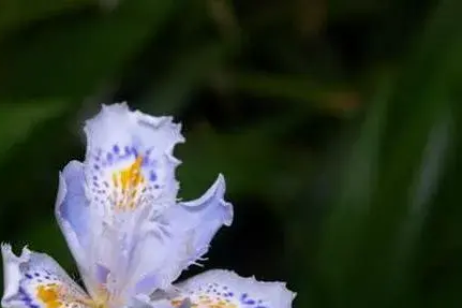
Question: From the camera, how far is the light purple flower? Answer in mm. Return JSON.
Answer: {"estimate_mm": 364}

Question: What's the upright petal at (124, 190)'s width? Answer in mm. Return JSON.
Answer: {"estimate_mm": 20}

Question: Measure longest side of the upright petal at (124, 190). Answer in mm. Return JSON.
Answer: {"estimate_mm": 34}

